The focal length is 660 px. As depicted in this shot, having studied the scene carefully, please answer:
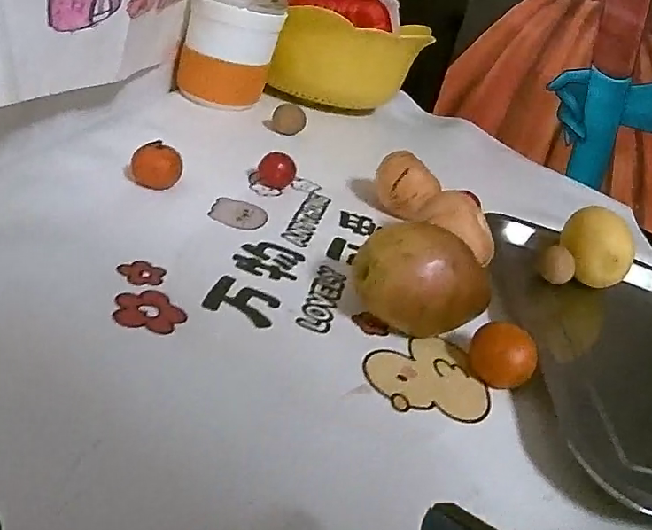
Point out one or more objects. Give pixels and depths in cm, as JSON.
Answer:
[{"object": "large brown fruit", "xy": [423, 277], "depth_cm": 28.8}, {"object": "white tabletop", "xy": [46, 444], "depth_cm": 18.4}, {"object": "small orange", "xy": [502, 355], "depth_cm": 29.0}]

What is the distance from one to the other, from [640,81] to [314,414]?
94.3 cm

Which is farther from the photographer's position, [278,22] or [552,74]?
[552,74]

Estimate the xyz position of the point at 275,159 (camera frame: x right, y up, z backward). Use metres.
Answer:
(-0.031, 0.068, -0.419)

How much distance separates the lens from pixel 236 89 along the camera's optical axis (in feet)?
1.814

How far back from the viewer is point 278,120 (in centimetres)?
53.6

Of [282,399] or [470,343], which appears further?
[470,343]

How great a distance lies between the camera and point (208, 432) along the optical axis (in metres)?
0.214

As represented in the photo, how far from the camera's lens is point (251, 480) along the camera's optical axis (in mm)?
200

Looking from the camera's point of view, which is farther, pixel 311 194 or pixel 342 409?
pixel 311 194

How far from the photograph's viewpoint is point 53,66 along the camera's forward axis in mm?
347

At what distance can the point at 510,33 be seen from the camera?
953mm

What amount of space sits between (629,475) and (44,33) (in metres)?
0.375

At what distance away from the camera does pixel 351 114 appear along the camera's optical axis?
0.667m

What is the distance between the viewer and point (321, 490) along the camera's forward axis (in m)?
0.206

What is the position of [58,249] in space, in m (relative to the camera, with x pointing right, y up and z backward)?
(-0.121, 0.009, -0.283)

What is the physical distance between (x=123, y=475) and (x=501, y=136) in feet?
3.117

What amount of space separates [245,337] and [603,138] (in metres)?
0.907
